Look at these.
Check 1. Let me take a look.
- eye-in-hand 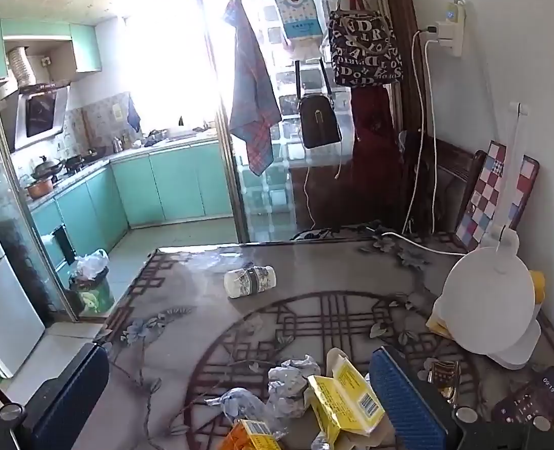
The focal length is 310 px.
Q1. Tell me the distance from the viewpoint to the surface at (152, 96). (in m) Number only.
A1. 2.90

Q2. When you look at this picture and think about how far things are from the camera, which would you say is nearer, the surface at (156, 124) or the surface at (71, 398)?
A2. surface at (71, 398)

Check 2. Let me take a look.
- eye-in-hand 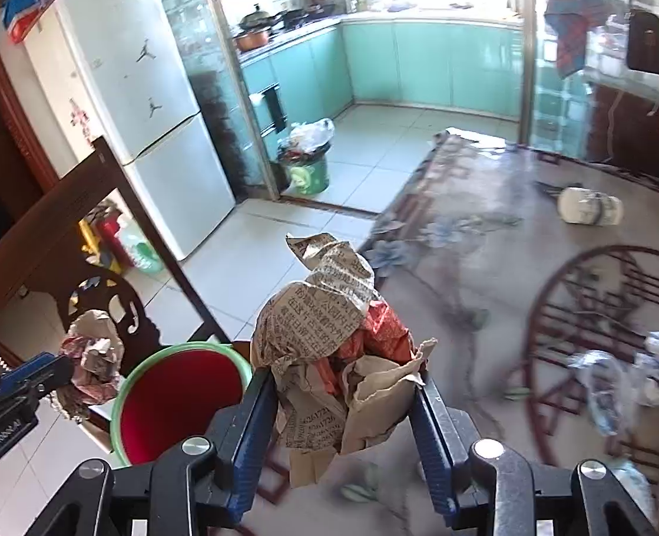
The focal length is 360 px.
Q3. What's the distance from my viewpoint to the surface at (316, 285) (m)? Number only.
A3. 0.12

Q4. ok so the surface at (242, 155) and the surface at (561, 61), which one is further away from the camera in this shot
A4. surface at (242, 155)

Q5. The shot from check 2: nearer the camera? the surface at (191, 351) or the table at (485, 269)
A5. table at (485, 269)

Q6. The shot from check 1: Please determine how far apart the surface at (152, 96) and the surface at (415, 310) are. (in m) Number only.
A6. 3.21

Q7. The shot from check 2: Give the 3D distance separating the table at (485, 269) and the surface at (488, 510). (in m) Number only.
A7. 0.41

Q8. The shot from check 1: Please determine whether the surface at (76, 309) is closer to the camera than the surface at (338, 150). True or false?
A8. false

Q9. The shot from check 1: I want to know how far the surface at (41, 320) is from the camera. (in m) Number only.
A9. 1.64

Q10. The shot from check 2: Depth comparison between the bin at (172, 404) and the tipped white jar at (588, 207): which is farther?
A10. bin

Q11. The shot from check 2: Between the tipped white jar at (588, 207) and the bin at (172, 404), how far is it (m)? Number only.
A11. 0.74

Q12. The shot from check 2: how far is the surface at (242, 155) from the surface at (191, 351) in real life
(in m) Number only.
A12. 1.60

